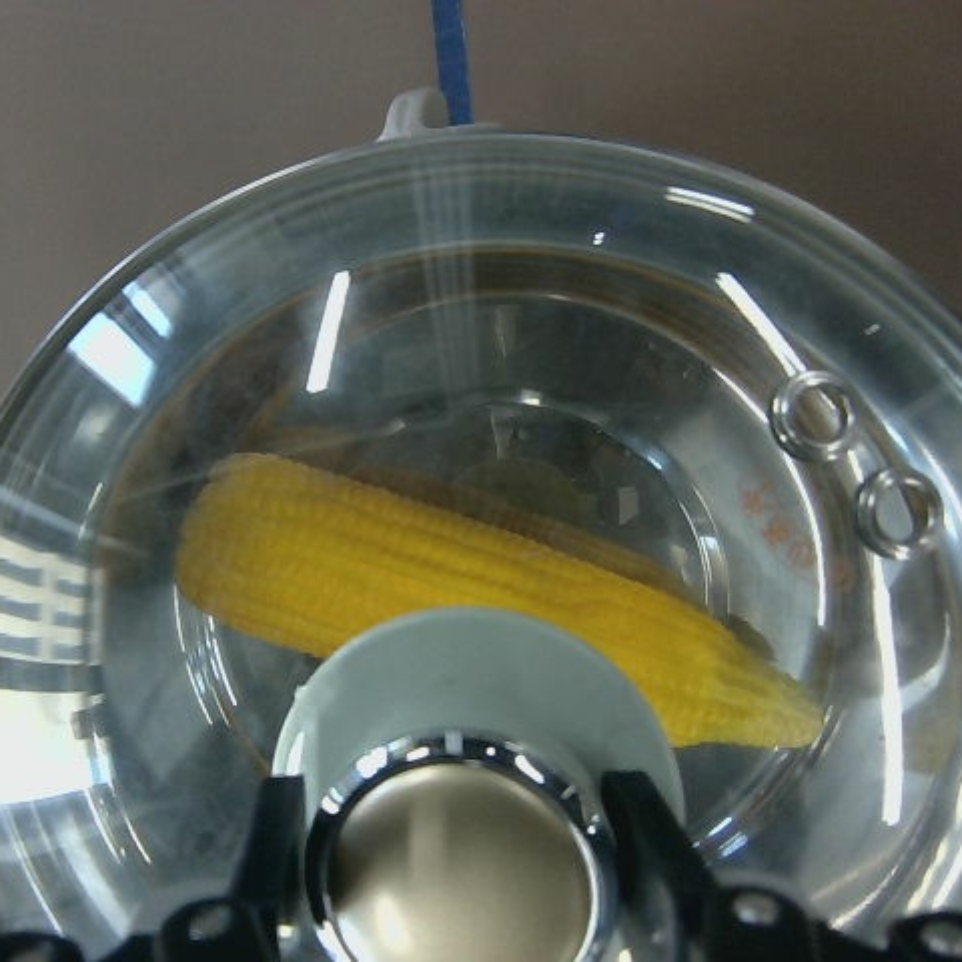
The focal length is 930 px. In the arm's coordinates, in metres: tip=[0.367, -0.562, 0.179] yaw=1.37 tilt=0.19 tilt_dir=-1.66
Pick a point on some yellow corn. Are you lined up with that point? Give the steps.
Yellow corn: pixel (301, 556)
Spot straight below the gripper: (453, 823)
Error right in the image ≈ -0.049 m
Error up in the image ≈ 0.030 m
Image right, in the arm's axes = (cos(yaw), sin(yaw)) = (cos(1.37), sin(1.37)) = (0.199, 0.980)
Image up, in the arm's axes = (-sin(yaw), cos(yaw)) = (-0.980, 0.199)
Move = error right * image right + error up * image up = -0.049 * (0.199, 0.980) + 0.030 * (-0.980, 0.199) = (-0.039, -0.042) m
Target = tip + move = (0.367, -0.562) + (-0.039, -0.042) = (0.328, -0.604) m
Length of the move = sqrt((-0.039)^2 + (-0.042)^2) = 0.057 m
Lined up (within 0.02 m)? 0.057 >= 0.02, so no
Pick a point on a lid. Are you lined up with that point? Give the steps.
Lid: pixel (415, 461)
Spot straight below the gripper: (453, 823)
Error right in the image ≈ -0.022 m
Error up in the image ≈ 0.053 m
Image right, in the arm's axes = (cos(yaw), sin(yaw)) = (cos(1.37), sin(1.37)) = (0.199, 0.980)
Image up, in the arm's axes = (-sin(yaw), cos(yaw)) = (-0.980, 0.199)
Move = error right * image right + error up * image up = -0.022 * (0.199, 0.980) + 0.053 * (-0.980, 0.199) = (-0.056, -0.011) m
Target = tip + move = (0.367, -0.562) + (-0.056, -0.011) = (0.311, -0.573) m
Length of the move = sqrt((-0.056)^2 + (-0.011)^2) = 0.057 m
Lined up (within 0.02 m)? 0.057 >= 0.02, so no
